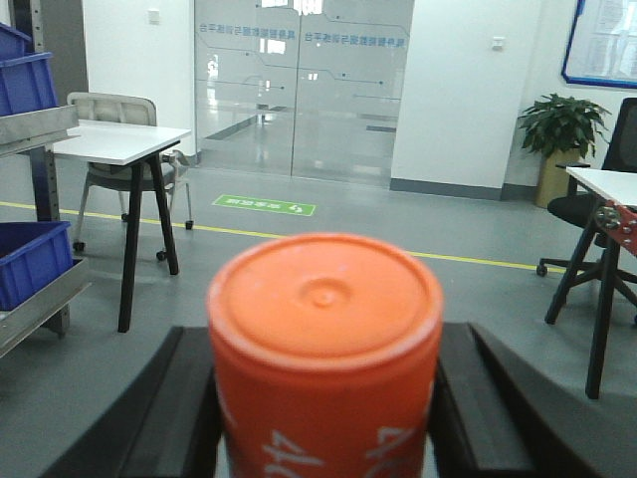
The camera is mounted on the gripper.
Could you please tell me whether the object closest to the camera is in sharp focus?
No, the closest object looks somewhat blurry.
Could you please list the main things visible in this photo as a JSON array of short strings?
["orange cylindrical object", "dark gripper jaws", "white-topped tables", "chairs", "blue bins", "metal rack", "potted plant", "glass doors", "green floor sign", "yellow floor line"]
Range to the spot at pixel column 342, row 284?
0.09 metres
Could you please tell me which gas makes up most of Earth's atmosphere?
Nitrogen
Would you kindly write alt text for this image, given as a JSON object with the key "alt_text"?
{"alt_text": "An orange cylindrical object close to the camera, with a bright indoor room of tables, chairs and blue bins behind it."}
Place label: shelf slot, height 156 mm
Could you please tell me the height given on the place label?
The height given on the label is 156 mm.
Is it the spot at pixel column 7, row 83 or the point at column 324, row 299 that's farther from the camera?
The spot at pixel column 7, row 83
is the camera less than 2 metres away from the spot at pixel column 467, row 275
No
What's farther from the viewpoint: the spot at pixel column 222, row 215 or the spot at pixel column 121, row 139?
The spot at pixel column 222, row 215
